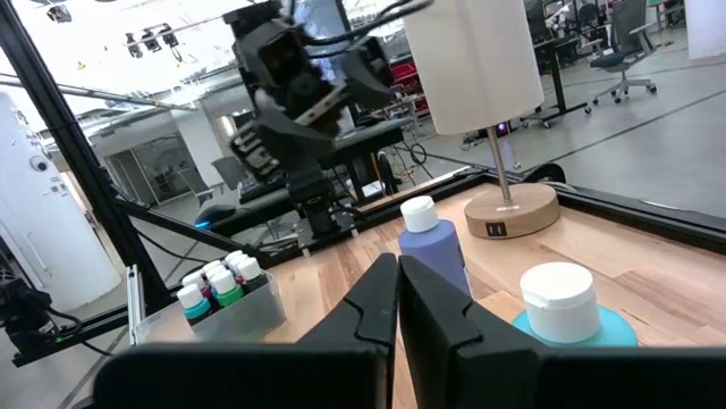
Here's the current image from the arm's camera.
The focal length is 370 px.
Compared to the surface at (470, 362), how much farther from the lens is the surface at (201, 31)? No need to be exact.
About 170 inches further away.
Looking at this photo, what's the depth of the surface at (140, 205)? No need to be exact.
Estimated at 27 inches.
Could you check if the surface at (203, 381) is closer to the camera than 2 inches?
Yes
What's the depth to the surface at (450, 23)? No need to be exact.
Maybe 18 inches.
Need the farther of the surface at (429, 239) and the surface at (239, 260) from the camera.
The surface at (239, 260) lies farther out.
